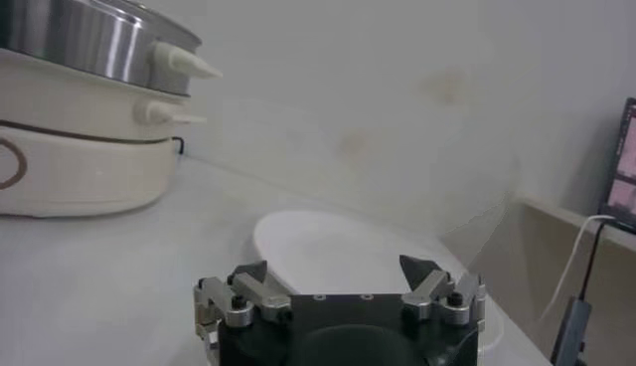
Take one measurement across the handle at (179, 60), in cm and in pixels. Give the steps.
Real span ~ 8.5 cm
Edge pixels: (154, 50), (221, 77)
Span in pixels = sqrt((221 - 154)**2 + (77 - 50)**2) = 72 px
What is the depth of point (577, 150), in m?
0.721
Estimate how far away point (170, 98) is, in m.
0.363
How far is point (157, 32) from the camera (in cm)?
32.9
